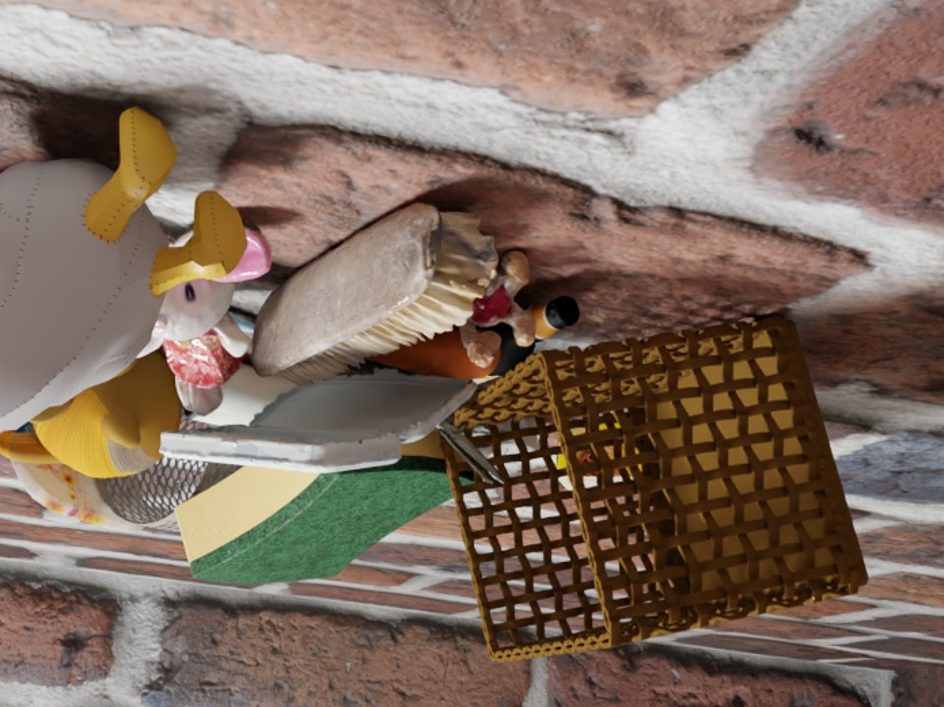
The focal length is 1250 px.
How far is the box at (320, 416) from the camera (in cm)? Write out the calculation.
Edge pixels: (162, 434), (468, 400)
True span across the view ≈ 24.4 cm
Apparent span = √((468 - 162)² + (434 - 400)²) = 308 px
Depth = focal length · true span / apparent span = 1250 · 24.4 / 308 = 99.0 cm
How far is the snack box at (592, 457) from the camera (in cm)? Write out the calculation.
Edge pixels: (554, 463), (624, 449)
True span across the view ≈ 7.6 cm
Apparent span = √((624 - 554)² + (463 - 449)²) = 71 px
Depth = focal length · true span / apparent span = 1250 · 7.6 / 71 = 133.8 cm
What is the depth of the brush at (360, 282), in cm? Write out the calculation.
Edge pixels: (251, 354), (498, 254)
True span across the view ≈ 19.4 cm
Apparent span = √((498 - 251)² + (354 - 254)²) = 266 px
Depth = focal length · true span / apparent span = 1250 · 19.4 / 266 = 91.2 cm
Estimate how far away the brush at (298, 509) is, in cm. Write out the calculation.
Edge pixels: (182, 539), (451, 495)
True span across the view ≈ 26.3 cm
Apparent span = √((451 - 182)² + (539 - 495)²) = 273 px
Depth = focal length · true span / apparent span = 1250 · 26.3 / 273 = 120.4 cm
